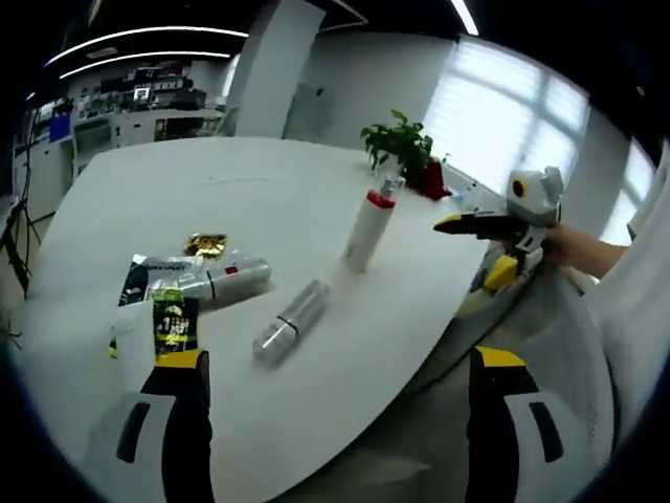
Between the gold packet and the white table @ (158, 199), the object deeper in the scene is the white table.
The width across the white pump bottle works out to 0.045 meters.
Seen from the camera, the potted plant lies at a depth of 0.913 meters.
